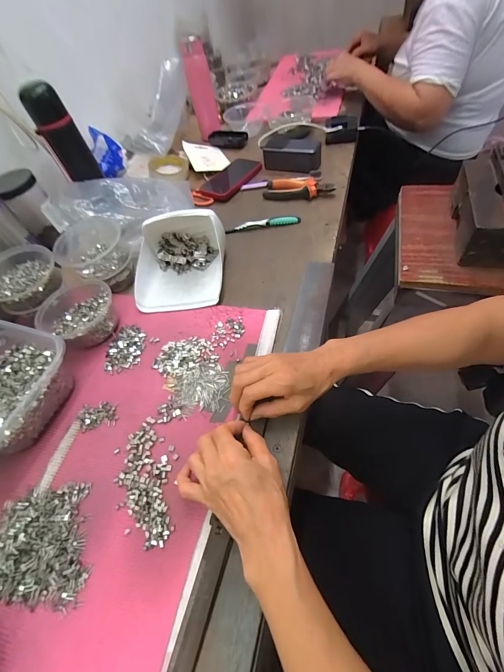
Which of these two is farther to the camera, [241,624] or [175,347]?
[175,347]

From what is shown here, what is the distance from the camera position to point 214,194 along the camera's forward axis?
0.69 m

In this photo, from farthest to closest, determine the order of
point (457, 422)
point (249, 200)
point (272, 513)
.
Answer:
1. point (249, 200)
2. point (457, 422)
3. point (272, 513)

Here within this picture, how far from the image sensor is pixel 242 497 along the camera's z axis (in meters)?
0.27

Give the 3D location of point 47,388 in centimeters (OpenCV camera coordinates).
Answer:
(-26.6, 6.8, 40.6)

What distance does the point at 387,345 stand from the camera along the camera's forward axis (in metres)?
0.37

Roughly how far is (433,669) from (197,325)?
512 mm

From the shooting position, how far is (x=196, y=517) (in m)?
0.34

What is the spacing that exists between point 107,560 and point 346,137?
3.021 feet

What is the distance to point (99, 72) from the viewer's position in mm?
1147

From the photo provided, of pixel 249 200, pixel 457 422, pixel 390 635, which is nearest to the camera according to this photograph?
pixel 390 635

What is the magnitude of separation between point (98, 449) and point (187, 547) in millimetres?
167

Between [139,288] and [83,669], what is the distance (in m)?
0.46

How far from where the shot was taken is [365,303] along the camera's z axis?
1.00 meters

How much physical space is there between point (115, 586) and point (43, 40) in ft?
4.87

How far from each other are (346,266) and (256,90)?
90.1cm

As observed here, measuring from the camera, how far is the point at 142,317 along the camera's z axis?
0.51m

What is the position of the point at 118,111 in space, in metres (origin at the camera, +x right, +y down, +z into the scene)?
(-0.377, -0.633, 0.871)

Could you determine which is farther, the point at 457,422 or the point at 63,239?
the point at 63,239

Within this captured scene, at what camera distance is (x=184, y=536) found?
0.33 meters

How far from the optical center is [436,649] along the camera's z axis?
35.1 cm

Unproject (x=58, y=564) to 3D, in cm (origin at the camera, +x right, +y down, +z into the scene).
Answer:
(-20.0, 23.6, 32.3)

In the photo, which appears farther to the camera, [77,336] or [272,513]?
[77,336]
